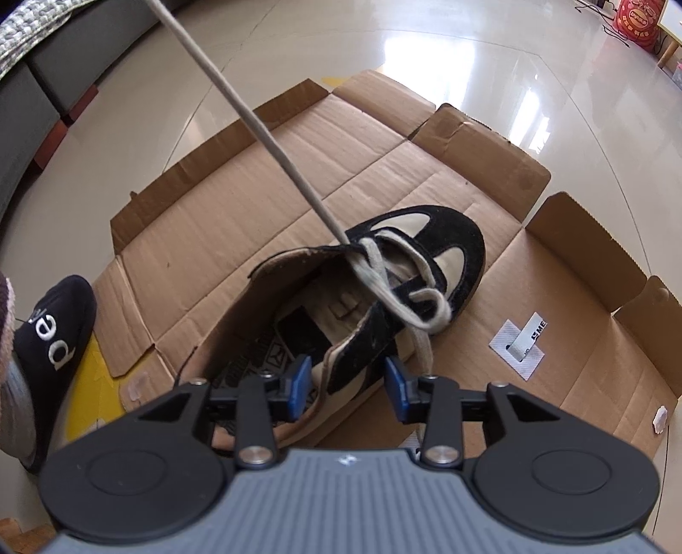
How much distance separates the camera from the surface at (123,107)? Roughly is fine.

About 41 centimeters.

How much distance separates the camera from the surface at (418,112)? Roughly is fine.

About 32 centimeters.

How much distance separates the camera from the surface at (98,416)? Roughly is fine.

About 22 centimeters.

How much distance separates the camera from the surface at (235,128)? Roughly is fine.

About 31 centimeters.

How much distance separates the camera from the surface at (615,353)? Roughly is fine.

About 22 centimeters.

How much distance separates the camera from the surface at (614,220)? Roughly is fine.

About 28 centimeters.

